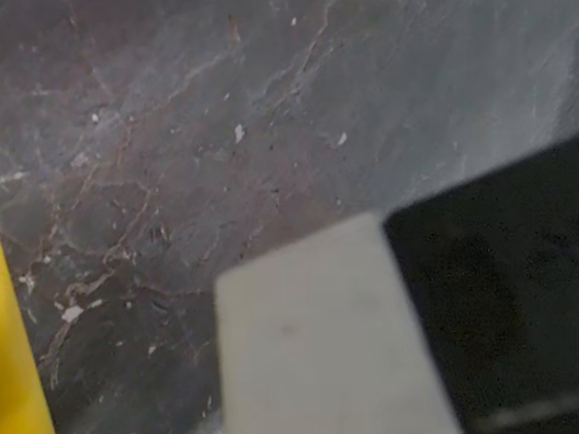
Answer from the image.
[INFO] lens-to-surface at (131, 39) distance: 12.7cm
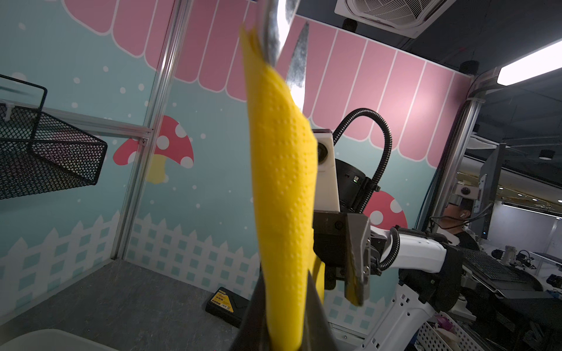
[INFO] lens-to-surface at (425, 302) distance: 38.7cm
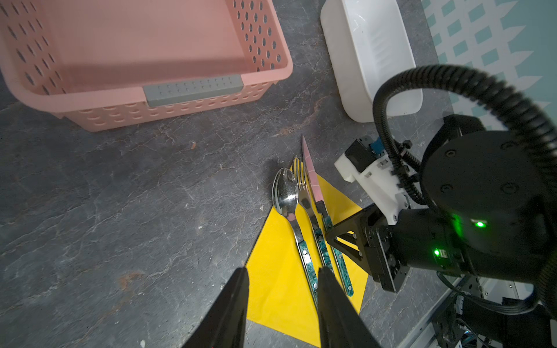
[INFO] lens-to-surface at (125, 37) distance: 21.5cm
